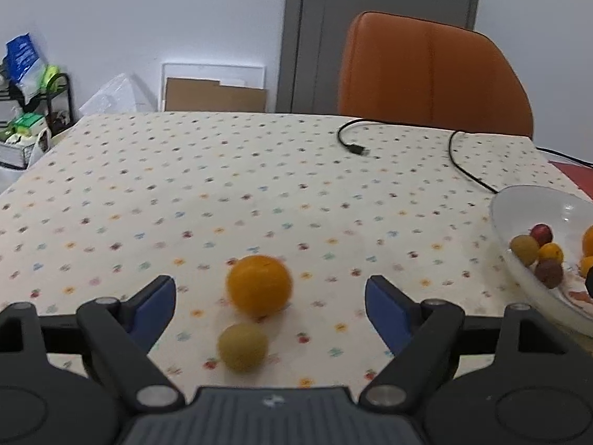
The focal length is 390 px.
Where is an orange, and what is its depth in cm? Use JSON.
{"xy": [257, 280], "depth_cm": 22.0}
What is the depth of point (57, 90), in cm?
156.8
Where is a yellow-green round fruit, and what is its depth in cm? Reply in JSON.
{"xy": [243, 344], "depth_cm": 19.0}
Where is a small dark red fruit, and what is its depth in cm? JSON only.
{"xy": [539, 233], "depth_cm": 29.1}
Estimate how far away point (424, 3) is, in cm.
151.3
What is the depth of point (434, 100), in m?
0.726
